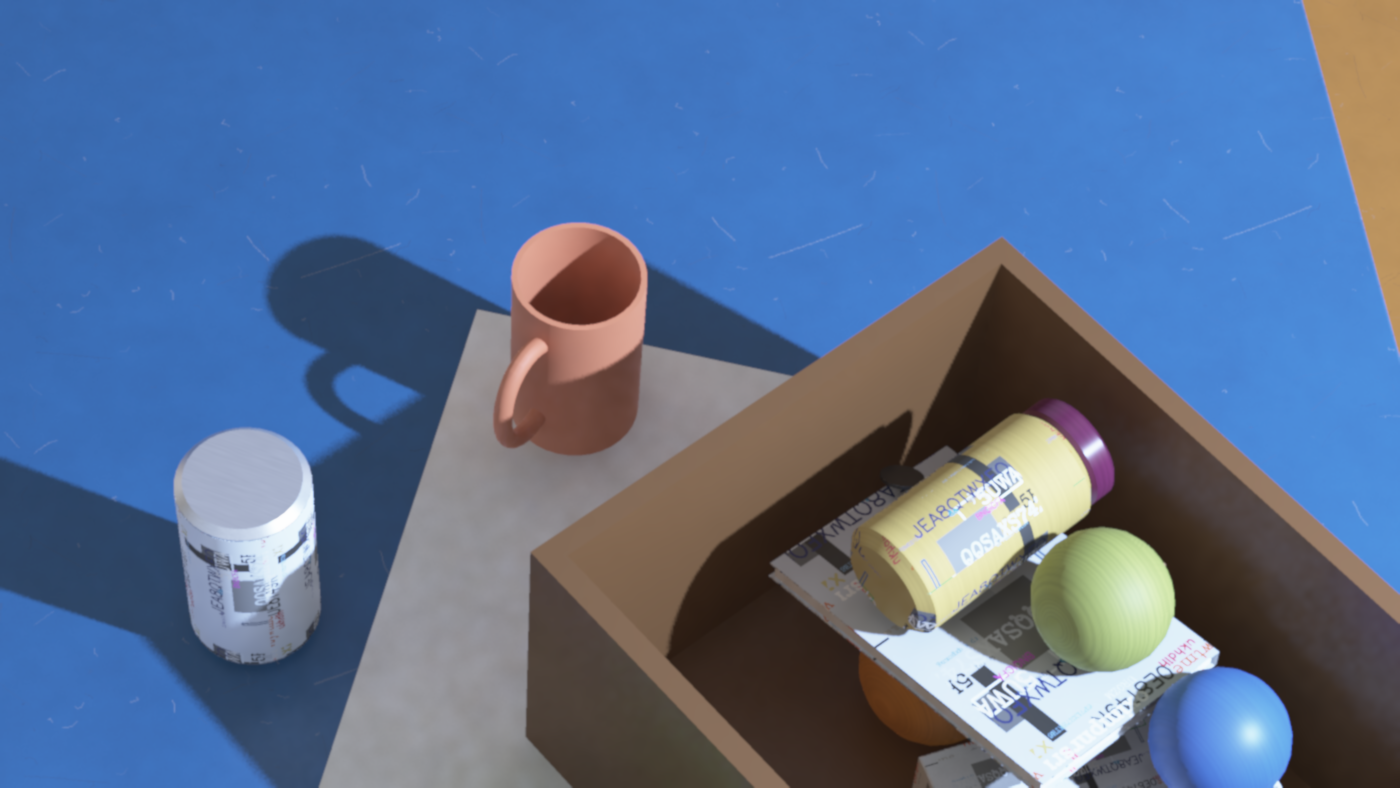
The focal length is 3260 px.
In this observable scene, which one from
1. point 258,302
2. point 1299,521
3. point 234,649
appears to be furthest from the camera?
point 258,302

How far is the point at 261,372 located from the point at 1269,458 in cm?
54.5

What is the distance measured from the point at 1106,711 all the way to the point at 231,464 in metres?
0.43

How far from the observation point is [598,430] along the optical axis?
67.72 inches

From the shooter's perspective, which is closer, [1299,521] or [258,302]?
[1299,521]

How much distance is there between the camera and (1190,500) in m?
1.59

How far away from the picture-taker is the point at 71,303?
5.824ft

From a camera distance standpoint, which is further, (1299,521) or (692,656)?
(692,656)

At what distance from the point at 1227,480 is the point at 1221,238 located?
327 millimetres

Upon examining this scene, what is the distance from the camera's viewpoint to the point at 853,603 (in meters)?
1.58

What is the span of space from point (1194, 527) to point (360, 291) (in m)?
0.49

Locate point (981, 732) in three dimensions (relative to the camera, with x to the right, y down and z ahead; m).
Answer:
(0.132, 0.158, 1.525)

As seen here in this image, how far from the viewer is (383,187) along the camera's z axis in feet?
6.02

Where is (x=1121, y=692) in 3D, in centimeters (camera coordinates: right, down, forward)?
(20.0, 14.1, 154.6)

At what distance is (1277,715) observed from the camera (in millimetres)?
1517

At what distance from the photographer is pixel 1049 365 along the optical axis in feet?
5.33

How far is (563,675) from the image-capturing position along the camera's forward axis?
60.83 inches
